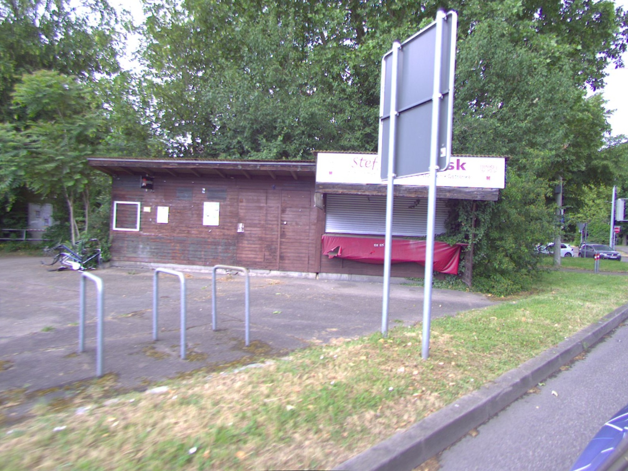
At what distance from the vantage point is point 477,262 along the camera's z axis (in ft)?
33.4

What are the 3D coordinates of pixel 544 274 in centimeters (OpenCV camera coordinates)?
(833, 137, 1432)

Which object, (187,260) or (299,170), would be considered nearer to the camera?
(299,170)

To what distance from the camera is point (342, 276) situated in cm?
994

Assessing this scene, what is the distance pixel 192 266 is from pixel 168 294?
3.06m

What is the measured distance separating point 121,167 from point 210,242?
2.94 m

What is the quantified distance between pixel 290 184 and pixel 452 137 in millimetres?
6383

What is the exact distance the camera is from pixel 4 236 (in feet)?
56.0

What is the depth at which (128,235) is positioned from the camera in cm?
1057

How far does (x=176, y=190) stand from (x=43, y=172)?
3238 mm

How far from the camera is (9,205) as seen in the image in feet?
54.3

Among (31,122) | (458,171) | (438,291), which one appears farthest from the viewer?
(31,122)

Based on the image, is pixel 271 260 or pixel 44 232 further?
pixel 44 232

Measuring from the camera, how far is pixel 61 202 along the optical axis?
60.5 ft

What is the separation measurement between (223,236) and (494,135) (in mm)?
8705

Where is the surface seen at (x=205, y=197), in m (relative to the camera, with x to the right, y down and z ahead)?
(-2.90, -0.98, 10.35)

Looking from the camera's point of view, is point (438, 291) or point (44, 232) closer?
point (438, 291)

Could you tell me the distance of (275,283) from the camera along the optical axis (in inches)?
357

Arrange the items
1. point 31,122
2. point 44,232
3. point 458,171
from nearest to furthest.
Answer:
point 458,171 → point 31,122 → point 44,232

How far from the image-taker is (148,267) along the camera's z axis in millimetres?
10546

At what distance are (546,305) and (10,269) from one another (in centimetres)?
1310

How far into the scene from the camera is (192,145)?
13.3 meters

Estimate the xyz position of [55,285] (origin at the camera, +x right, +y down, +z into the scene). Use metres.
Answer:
(-5.52, 1.02, 8.20)
